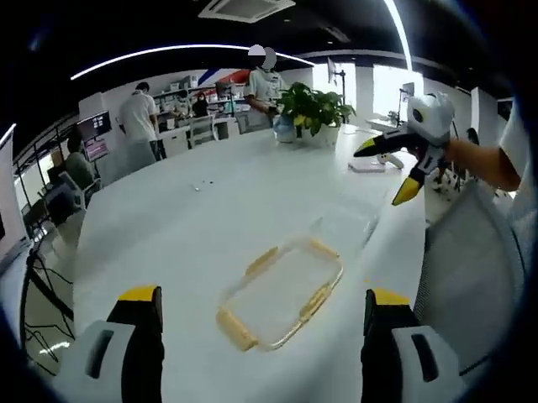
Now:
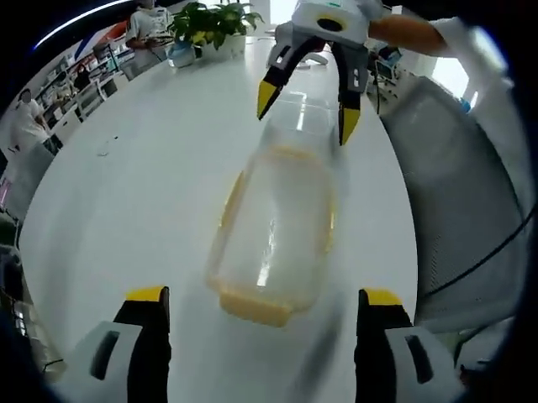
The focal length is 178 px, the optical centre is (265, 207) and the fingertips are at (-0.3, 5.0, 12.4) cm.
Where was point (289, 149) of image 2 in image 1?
[322, 244]
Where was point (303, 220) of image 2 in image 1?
[299, 293]
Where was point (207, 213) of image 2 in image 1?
[241, 263]
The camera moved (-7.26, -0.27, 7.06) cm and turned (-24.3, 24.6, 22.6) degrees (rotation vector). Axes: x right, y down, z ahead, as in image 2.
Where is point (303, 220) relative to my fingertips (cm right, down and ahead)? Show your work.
Same point in image 1: (299, 293)
Lens distortion: too large to triangulate
Estimated depth ≈ 18.8 cm
Right of the camera = (x - centre x) * depth / focal length = (303 - 265) * 18.8 / 178 = 4.0 cm
Down from the camera = (y - centre y) * depth / focal length = (220 - 207) * 18.8 / 178 = 1.4 cm
From the fingertips = (right, down, depth) - fingertips = (4.0, 1.4, 18.8) - (-0.3, 5.0, 12.4) = (4.3, -3.6, 6.4) cm
Between the fingers? no
